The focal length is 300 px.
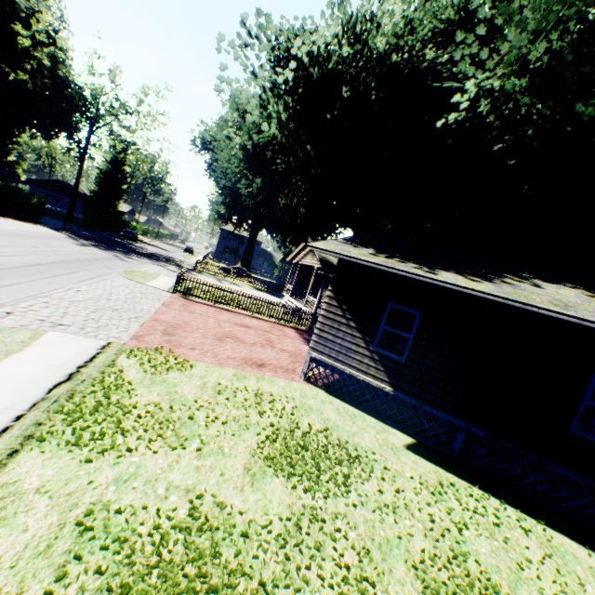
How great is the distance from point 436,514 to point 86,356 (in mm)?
8242

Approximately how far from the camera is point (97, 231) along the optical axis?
149 ft

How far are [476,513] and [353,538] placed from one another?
10.9 ft

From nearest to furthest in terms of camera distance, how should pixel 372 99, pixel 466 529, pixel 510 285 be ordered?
1. pixel 466 529
2. pixel 510 285
3. pixel 372 99

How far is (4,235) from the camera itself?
18828 mm

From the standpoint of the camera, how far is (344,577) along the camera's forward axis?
3.79 meters

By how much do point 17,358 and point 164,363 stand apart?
9.82 feet

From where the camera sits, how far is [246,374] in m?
9.40

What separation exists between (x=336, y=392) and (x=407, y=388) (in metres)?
2.53

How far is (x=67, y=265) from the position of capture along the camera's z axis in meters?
16.2

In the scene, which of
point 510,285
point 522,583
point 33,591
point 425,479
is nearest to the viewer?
point 33,591

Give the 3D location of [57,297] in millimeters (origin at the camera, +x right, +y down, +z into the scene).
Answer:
(-8627, -17, 10680)

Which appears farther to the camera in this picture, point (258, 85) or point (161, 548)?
point (258, 85)

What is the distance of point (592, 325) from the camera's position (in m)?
6.16

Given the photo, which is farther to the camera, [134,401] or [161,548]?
[134,401]

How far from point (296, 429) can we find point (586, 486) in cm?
690

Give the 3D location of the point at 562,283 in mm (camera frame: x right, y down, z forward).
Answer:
(8197, -445, 9188)

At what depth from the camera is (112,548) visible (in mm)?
3295

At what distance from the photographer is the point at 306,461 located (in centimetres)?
594

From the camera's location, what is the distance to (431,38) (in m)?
13.6

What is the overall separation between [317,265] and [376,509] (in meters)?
19.4

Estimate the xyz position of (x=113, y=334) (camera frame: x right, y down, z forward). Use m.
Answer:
(-5.60, 1.12, 9.08)

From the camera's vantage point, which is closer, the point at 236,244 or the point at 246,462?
the point at 246,462
